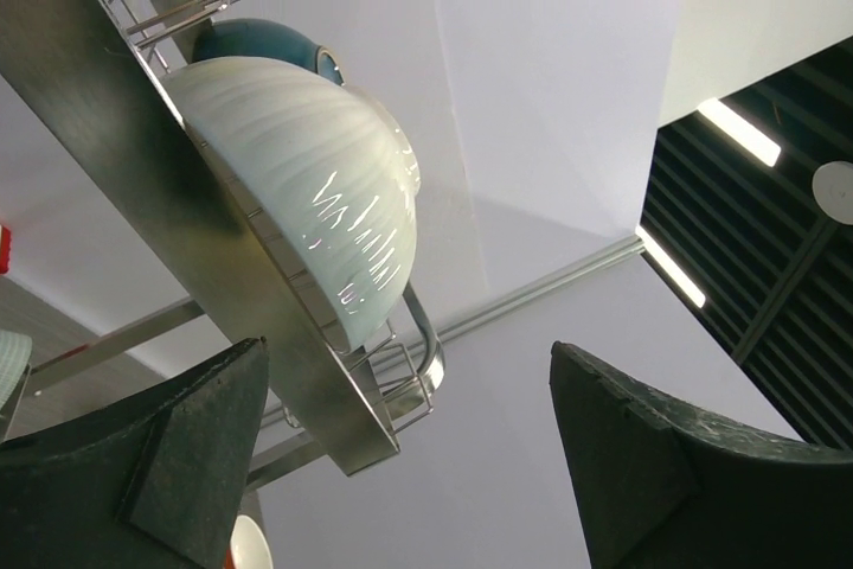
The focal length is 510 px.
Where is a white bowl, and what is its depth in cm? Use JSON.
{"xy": [302, 136], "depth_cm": 14.8}
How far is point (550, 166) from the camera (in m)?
0.840
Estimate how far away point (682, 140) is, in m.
2.679
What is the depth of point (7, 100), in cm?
48.8
